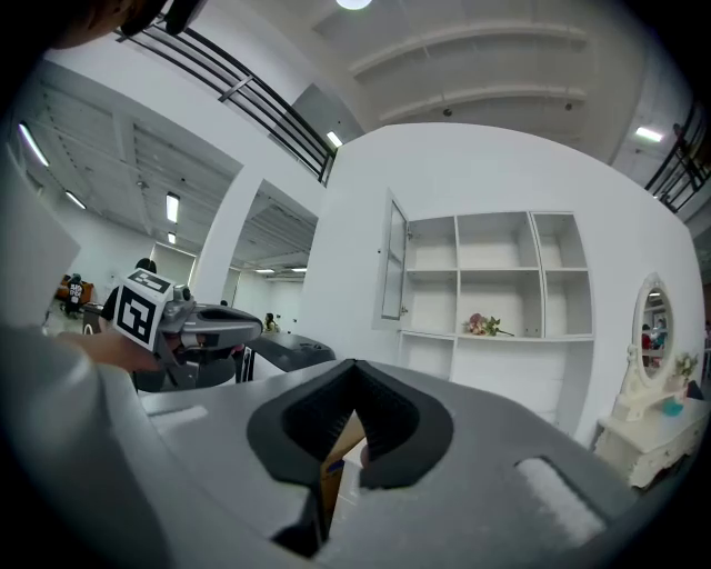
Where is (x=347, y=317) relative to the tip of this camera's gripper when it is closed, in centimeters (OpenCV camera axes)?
(-6.6, 21.2, 112.8)

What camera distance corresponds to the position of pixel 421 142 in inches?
49.29

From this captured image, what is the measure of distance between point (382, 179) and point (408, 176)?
0.245 metres

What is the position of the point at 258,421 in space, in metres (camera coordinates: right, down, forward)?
(-0.034, 0.049, 0.043)

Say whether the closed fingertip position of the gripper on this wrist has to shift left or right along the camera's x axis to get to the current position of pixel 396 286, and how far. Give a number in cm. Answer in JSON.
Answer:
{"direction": "right", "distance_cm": 18.6}

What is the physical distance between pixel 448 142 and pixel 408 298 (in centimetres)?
142.0

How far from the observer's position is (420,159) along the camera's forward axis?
121.2cm

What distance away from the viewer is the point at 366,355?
108.0 centimetres

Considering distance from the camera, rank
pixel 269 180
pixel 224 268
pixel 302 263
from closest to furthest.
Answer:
pixel 224 268 < pixel 269 180 < pixel 302 263

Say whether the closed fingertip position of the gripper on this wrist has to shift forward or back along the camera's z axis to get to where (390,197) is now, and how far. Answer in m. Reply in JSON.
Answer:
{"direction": "forward", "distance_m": 0.623}

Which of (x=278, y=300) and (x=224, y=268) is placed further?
(x=278, y=300)

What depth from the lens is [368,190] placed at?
1433 mm

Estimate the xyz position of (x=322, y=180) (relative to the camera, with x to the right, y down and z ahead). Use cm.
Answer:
(-43.2, -127.9, 191.3)

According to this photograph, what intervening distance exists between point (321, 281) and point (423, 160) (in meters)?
1.390

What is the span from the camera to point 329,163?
6.557 ft

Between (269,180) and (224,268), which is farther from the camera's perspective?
(269,180)

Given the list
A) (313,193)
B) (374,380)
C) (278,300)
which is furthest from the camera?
(278,300)

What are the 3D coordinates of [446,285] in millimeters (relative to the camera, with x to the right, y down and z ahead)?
(532, 20, 936)

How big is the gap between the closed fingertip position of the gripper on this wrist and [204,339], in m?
0.189

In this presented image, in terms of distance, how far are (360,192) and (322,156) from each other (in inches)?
41.71

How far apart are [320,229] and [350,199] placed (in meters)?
0.429

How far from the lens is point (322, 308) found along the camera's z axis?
1.391 metres

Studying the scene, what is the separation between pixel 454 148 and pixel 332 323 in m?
1.783

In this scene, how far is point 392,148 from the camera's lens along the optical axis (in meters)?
1.419

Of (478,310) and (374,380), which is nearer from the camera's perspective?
(374,380)

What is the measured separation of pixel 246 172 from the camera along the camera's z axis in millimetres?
1049

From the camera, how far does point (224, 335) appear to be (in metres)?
0.176
